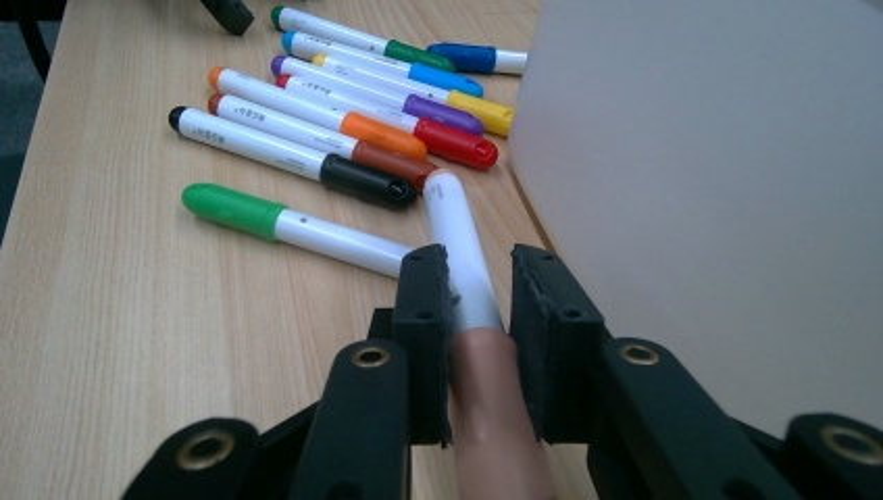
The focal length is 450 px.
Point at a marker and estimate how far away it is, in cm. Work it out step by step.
Position in the image: (348, 178)
Opposite edges: (172, 114), (413, 200)
Size in pixels = √((413 - 172)² + (200 - 114)²) = 256 px
True size ≈ 13.2 cm
Distance from the camera = focal length × true size / size in pixels = 450 × 13.2 / 256 = 23.2 cm
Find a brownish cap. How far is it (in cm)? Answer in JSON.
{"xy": [505, 471], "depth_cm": 7.0}
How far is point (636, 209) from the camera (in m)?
0.152
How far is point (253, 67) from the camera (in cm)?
28.5
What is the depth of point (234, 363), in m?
0.170
